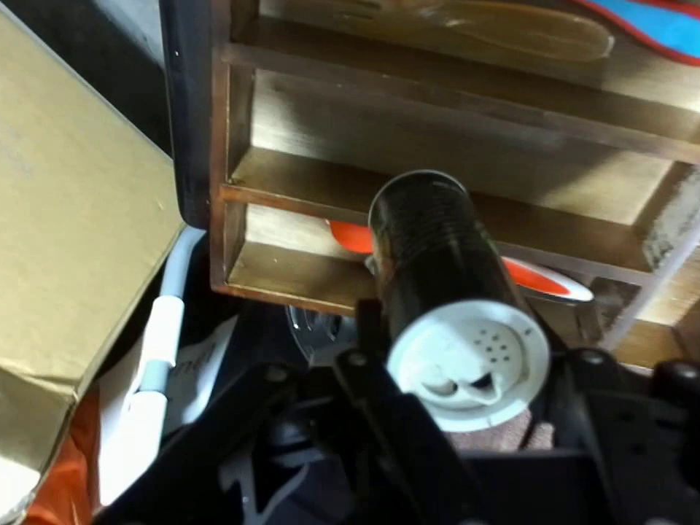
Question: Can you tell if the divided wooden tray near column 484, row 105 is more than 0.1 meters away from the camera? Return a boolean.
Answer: True

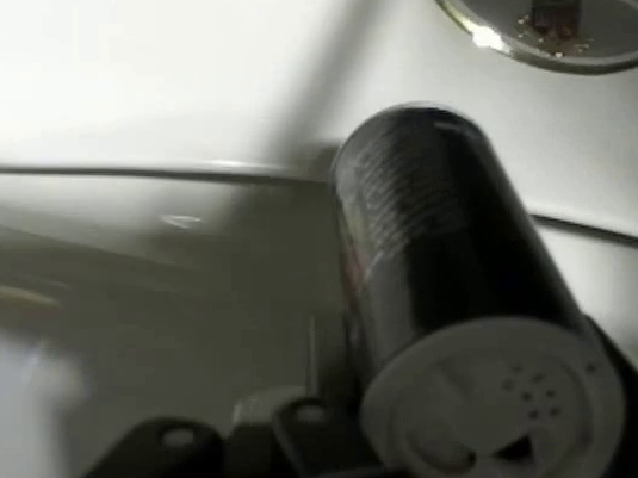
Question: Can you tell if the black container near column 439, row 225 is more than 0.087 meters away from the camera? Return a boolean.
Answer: True

